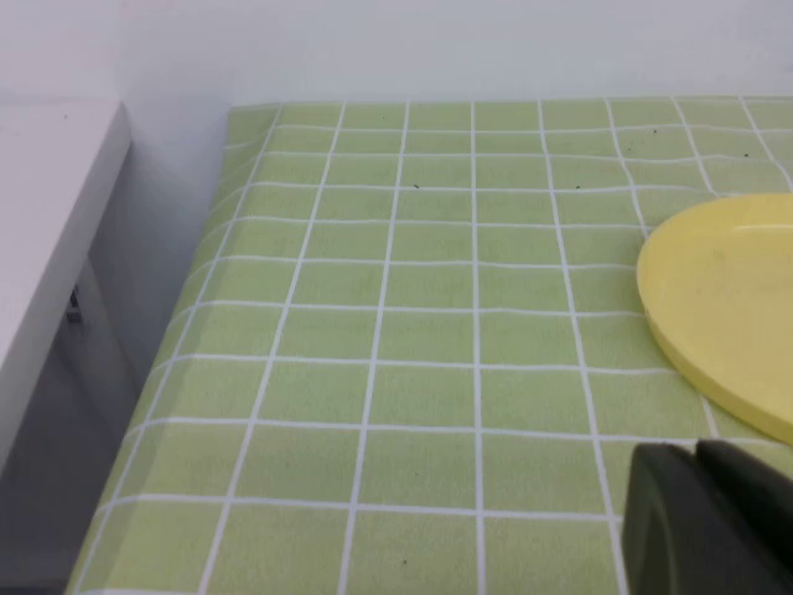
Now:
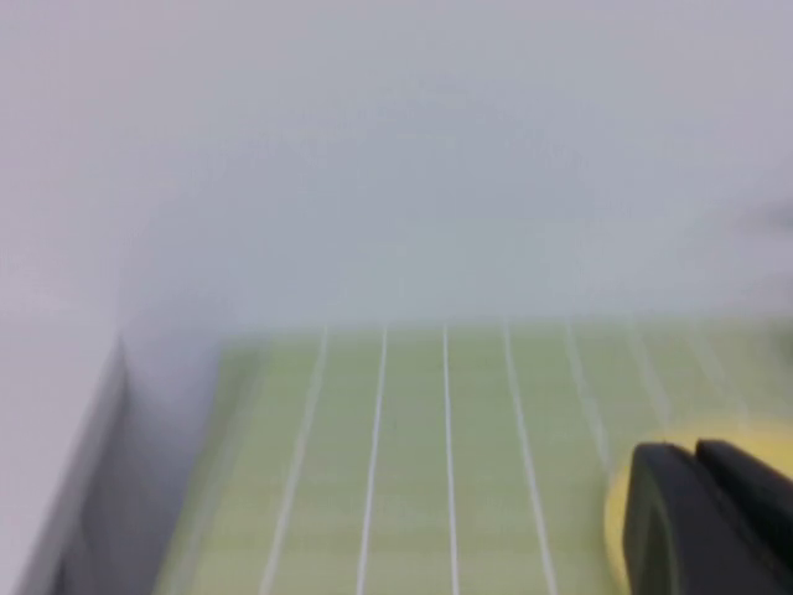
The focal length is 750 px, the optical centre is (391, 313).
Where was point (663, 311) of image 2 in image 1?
[726, 26]
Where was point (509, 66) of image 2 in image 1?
out of view
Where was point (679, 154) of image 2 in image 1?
out of view
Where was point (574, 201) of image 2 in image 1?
out of view
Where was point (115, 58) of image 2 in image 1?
out of view
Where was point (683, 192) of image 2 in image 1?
out of view
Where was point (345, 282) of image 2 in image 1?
out of view
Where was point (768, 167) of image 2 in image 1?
out of view
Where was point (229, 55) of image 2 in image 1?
out of view
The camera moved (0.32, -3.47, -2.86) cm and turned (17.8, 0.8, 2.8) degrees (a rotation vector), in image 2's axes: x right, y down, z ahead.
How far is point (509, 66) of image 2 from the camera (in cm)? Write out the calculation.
Same point in image 1: out of view, so can't triangulate
Depth ~ 48.0 cm
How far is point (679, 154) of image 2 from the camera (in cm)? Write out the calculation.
Same point in image 1: out of view, so can't triangulate
Depth ~ 50.0 cm
